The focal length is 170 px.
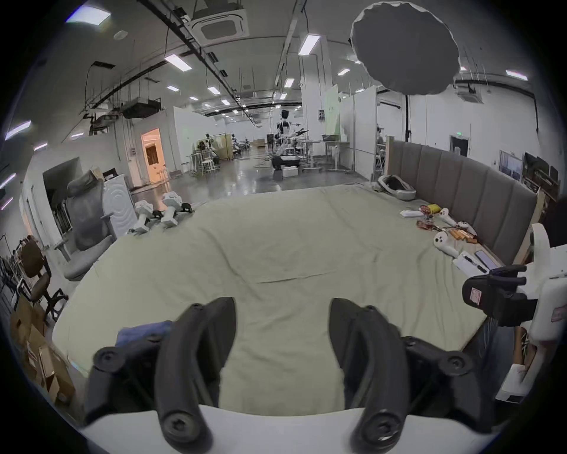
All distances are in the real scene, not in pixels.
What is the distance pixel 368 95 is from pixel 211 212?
10.167ft

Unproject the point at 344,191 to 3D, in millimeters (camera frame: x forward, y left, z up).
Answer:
(1016, -392, 235)

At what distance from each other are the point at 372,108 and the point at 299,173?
85.09 inches

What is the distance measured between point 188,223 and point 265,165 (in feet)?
15.164

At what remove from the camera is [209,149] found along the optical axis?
553.4 cm

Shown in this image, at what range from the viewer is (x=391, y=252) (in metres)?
0.479

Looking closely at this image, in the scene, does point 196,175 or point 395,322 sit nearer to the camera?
point 395,322

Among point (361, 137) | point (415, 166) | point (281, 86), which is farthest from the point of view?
point (281, 86)

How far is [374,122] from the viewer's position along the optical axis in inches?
85.02

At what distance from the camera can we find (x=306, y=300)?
371 millimetres

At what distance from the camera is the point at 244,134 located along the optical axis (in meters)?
6.190

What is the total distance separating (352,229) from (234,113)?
7.624m

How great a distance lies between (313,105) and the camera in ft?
15.956

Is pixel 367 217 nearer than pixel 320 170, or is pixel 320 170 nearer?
pixel 367 217

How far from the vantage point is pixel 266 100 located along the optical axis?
6.129m

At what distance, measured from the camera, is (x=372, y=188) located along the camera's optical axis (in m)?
1.028

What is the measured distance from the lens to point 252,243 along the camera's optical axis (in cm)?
59.4

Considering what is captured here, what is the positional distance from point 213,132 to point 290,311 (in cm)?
773.2

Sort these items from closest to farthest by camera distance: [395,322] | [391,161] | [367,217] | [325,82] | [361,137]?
[395,322]
[367,217]
[391,161]
[361,137]
[325,82]

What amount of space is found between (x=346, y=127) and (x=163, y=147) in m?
6.689

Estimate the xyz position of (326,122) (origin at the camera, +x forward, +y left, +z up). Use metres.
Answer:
(3.785, -1.147, 2.774)

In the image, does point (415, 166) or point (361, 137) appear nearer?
point (415, 166)

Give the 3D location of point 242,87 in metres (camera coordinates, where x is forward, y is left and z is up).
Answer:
(5.677, 1.866, 6.335)
